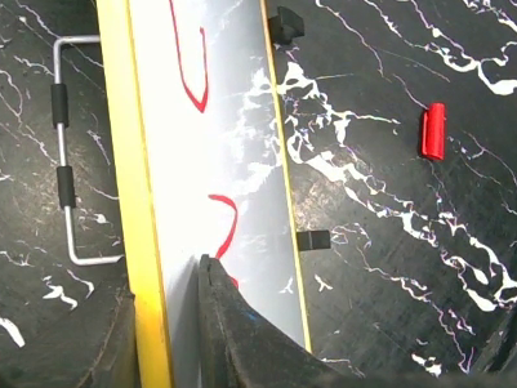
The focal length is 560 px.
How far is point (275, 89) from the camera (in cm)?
38.5
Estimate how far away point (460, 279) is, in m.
0.42
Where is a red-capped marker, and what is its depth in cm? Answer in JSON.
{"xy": [431, 147], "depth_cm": 41.1}
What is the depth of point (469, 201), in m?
0.42
